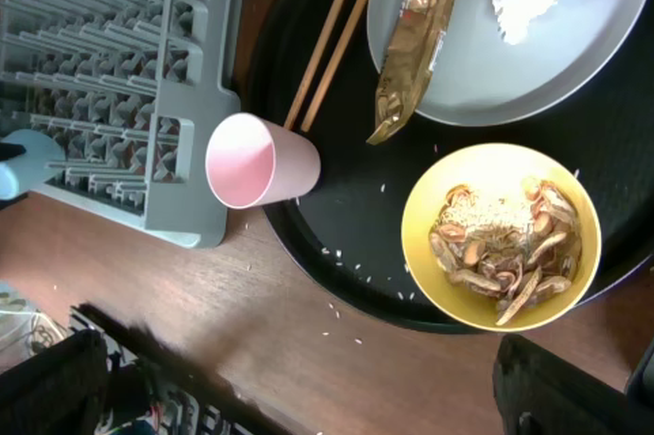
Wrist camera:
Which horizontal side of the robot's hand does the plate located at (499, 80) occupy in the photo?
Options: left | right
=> right
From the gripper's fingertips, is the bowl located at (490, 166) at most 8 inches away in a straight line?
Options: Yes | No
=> No
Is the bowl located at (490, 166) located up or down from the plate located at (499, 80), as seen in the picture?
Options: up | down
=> down
